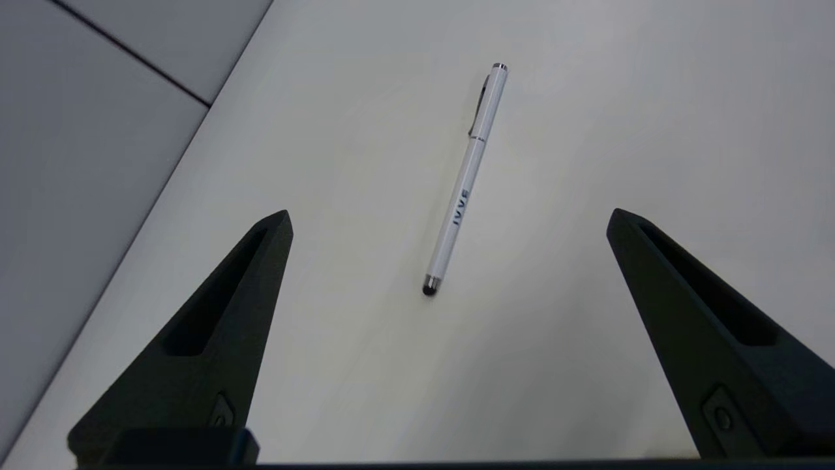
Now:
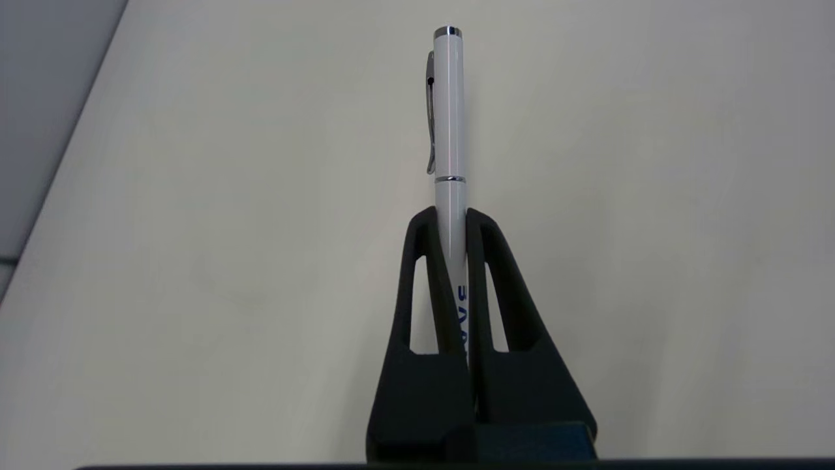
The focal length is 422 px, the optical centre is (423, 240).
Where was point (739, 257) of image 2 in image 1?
[710, 177]
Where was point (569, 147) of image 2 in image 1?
[604, 81]
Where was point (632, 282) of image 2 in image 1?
[626, 180]
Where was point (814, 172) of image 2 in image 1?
[784, 126]
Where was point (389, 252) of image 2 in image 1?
[460, 131]
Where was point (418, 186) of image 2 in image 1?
[489, 90]
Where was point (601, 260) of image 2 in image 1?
[608, 162]
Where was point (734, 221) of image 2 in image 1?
[713, 151]
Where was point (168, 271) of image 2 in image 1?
[308, 119]
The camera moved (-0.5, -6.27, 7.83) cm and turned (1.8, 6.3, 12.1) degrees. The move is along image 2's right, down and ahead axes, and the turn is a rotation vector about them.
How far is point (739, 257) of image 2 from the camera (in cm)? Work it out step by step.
Same point in image 1: (710, 177)
Lens distortion: small
Without the rotation = (710, 177) rotated by (-1.8, -6.3, -12.1) degrees = (629, 144)
Disparity in y = 144 - 257 = -113 px
Pixels from centre = 144 - 240 = -96 px
Depth = (focal length · move down - pixels from centre · move ahead) / disparity = (422 · (-6.27) - (-96) · 7.83) / (-113) = (-2645.94 - (-751.68)) / (-113) = -1894.26 / (-113) = 16.8 cm
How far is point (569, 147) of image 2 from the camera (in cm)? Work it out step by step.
Same point in image 1: (604, 81)
Lens distortion: small
Without the rotation = (604, 81) rotated by (-1.8, -6.3, -12.1) degrees = (516, 73)
Disparity in y = 73 - 147 = -74 px
Pixels from centre = 73 - 240 = -167 px
Depth = (focal length · move down - pixels from centre · move ahead) / disparity = (422 · (-6.27) - (-167) · 7.83) / (-74) = (-2645.94 - (-1307.61)) / (-74) = -1338.33 / (-74) = 18.1 cm
